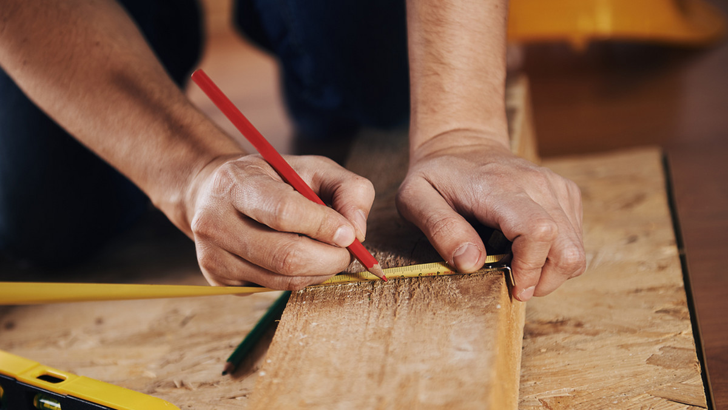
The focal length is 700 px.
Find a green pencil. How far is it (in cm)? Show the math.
Location: (256, 333)
Opposite edges: (222, 375), (290, 291)
Apparent size = √((290 − 222)² + (375 − 291)²) = 108 px
True size ≈ 7.4 cm
Depth = focal length × true size / apparent size = 700 × 7.4 / 108 = 48.0 cm
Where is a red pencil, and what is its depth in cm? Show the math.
Location: (275, 160)
Opposite edges: (195, 71), (386, 279)
Apparent size = √((386 − 195)² + (279 − 71)²) = 282 px
True size ≈ 15.7 cm
Depth = focal length × true size / apparent size = 700 × 15.7 / 282 = 39.0 cm
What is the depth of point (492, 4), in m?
0.492
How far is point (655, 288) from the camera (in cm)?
49.2
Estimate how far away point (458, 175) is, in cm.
43.3
